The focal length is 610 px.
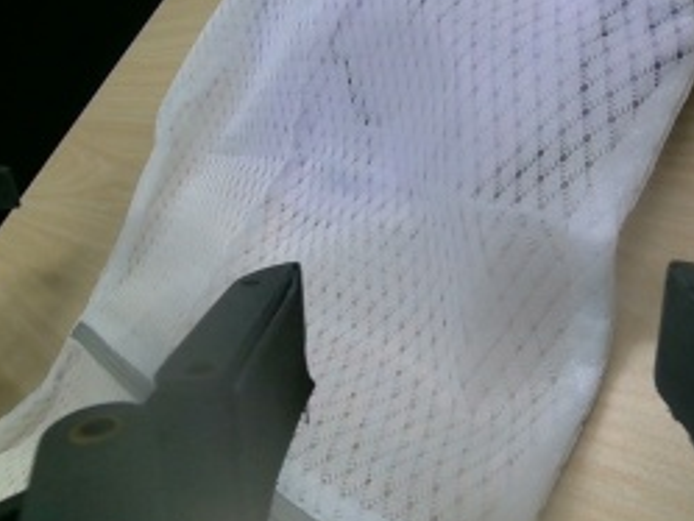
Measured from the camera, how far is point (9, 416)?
12.78 inches

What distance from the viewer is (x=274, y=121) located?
0.273m

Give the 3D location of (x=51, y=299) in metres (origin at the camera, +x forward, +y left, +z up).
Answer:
(0.398, 0.179, -0.024)

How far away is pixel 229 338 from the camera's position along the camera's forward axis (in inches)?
3.27

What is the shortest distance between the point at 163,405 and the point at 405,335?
12.1 centimetres

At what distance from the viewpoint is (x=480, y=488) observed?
0.153 metres

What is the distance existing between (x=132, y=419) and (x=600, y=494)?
0.113m

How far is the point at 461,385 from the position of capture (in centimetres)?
16.8

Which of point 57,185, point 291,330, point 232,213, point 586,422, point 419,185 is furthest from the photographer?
point 57,185

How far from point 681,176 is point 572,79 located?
4.2cm

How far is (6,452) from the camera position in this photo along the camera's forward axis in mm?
315

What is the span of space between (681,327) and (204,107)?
0.270 meters

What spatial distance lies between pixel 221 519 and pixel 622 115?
135mm

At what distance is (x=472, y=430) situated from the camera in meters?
0.161

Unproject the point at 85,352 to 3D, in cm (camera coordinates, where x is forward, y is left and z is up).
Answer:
(32.3, 13.0, -4.6)

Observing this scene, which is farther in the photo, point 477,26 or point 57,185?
point 57,185

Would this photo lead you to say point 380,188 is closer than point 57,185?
Yes

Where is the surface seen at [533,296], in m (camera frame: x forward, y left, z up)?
(0.161, -0.051, -0.010)

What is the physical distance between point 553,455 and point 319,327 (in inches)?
3.69

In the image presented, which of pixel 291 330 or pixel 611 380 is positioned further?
pixel 611 380

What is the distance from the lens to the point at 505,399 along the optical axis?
158mm

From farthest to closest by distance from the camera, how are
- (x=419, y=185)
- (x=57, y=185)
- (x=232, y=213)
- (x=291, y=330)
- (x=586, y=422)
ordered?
1. (x=57, y=185)
2. (x=232, y=213)
3. (x=419, y=185)
4. (x=586, y=422)
5. (x=291, y=330)

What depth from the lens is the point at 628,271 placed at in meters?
0.159
